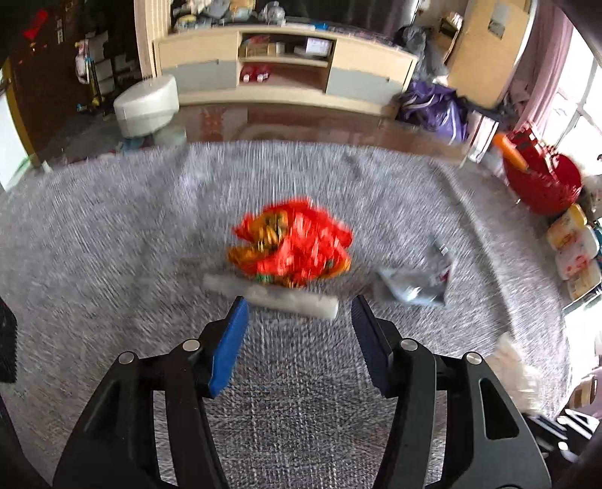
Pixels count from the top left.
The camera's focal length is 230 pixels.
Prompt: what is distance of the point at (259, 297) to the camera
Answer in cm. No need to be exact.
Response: Approx. 15 cm

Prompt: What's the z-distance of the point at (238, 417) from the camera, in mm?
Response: Approx. 102 mm

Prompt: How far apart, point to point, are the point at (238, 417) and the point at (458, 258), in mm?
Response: Approx. 224 mm

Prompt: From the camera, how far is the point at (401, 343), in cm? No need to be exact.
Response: Approx. 7 cm

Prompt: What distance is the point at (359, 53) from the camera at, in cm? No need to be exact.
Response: Approx. 91 cm

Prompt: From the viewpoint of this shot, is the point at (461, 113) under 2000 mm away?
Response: Yes

